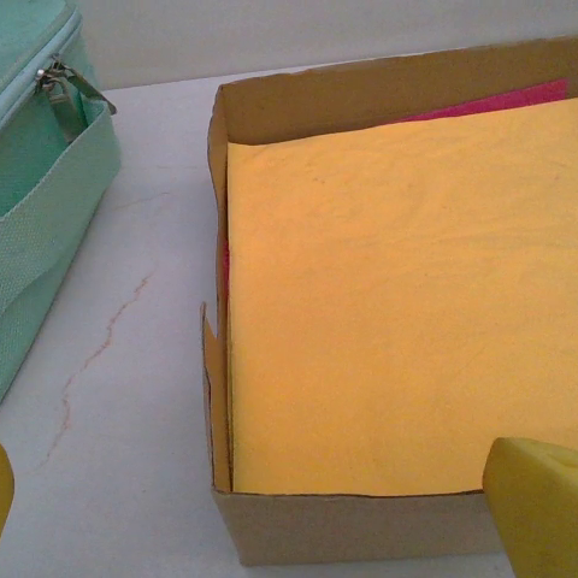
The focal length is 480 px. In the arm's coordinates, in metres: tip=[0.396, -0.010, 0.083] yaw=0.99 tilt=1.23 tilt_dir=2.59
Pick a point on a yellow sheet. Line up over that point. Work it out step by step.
Yellow sheet: pixel (418, 301)
Spot straight below the gripper: (254, 500)
Gap right in the image: about 0.062 m
Gap up in the image: about 0.080 m
Image right, in the arm's axes = (cos(yaw), sin(yaw)) = (cos(0.99), sin(0.99)) = (0.549, 0.836)
Image up, in the arm's axes = (-sin(yaw), cos(yaw)) = (-0.836, 0.549)
Move = gap right * image right + gap up * image up = 0.062 * (0.549, 0.836) + 0.080 * (-0.836, 0.549) = (-0.033, 0.096) m
New position = tip + move = (0.396, -0.010) + (-0.033, 0.096) = (0.363, 0.086) m
Length of the move = sqrt((-0.033)^2 + 0.096^2) = 0.102 m
Lined up before the move (within 0.02 m)? 0.102 >= 0.02, so no
